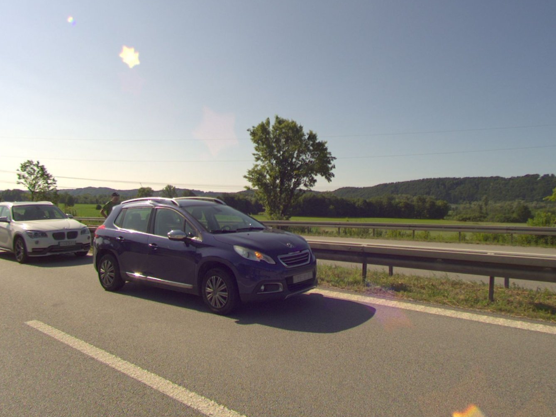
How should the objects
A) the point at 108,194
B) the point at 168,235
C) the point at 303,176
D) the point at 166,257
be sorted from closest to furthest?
the point at 168,235 → the point at 166,257 → the point at 108,194 → the point at 303,176

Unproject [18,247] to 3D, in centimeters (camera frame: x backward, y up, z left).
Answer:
(-1007, -97, 659)

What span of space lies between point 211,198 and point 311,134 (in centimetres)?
2461

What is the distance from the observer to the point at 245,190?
3113cm

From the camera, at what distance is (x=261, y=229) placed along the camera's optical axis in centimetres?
622

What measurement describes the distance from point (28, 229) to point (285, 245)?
7.81 metres

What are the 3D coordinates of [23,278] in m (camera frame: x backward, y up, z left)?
(-7.97, -1.37, 5.10)

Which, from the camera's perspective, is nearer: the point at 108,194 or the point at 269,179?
the point at 108,194

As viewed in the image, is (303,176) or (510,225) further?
(303,176)

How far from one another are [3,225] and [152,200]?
6.93 metres

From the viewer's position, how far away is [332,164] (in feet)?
102

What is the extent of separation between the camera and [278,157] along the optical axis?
100 feet

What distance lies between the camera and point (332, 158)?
3024 cm

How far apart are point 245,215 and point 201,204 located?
84cm

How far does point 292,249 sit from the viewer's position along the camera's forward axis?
557cm

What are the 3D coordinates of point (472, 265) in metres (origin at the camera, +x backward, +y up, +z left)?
(-6.09, -0.77, -2.73)

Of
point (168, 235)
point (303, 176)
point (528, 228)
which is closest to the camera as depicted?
point (168, 235)

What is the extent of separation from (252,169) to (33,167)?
4830 cm

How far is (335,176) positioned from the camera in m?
30.0

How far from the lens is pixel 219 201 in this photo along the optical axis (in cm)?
715

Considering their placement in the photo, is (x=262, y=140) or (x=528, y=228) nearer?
(x=528, y=228)

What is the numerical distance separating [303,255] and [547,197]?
19.4 meters

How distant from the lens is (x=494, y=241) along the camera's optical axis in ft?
67.5
